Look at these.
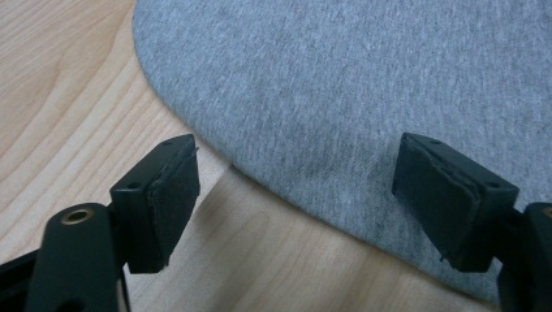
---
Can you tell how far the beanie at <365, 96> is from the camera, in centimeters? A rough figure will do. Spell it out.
eleven centimetres
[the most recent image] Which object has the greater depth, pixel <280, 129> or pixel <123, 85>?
pixel <123, 85>
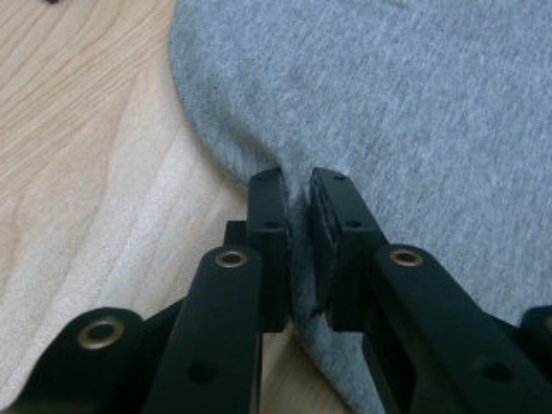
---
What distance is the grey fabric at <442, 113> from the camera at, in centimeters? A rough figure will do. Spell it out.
twelve centimetres
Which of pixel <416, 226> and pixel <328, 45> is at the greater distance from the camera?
pixel <328, 45>
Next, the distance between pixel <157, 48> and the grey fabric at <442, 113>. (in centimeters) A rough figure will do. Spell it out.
ten centimetres
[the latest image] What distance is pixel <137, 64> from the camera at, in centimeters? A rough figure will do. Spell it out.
thirteen centimetres
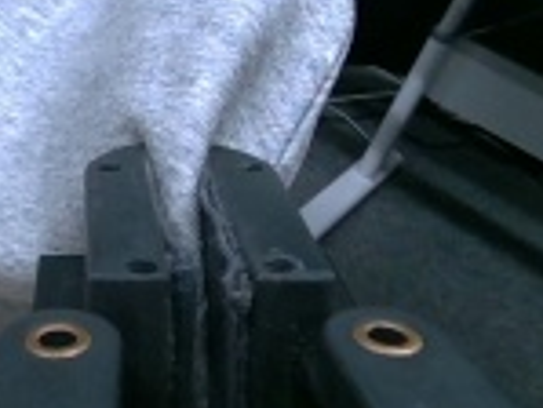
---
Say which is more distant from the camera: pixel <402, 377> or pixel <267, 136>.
pixel <267, 136>
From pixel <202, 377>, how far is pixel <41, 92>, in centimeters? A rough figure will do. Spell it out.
nine centimetres
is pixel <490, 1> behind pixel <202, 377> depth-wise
yes
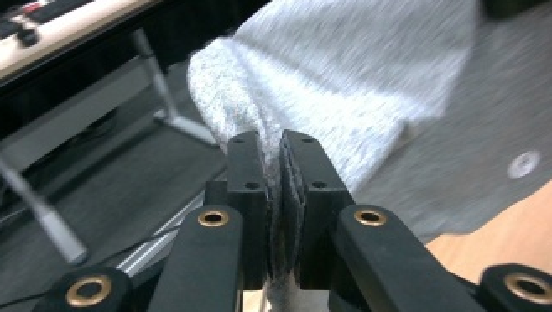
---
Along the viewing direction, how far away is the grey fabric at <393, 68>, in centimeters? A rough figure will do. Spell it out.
eighteen centimetres
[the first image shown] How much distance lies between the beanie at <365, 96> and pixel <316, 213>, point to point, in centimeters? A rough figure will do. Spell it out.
five centimetres
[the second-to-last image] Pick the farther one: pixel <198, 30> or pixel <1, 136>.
pixel <1, 136>
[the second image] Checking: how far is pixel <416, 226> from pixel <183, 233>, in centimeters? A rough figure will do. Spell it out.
seven centimetres
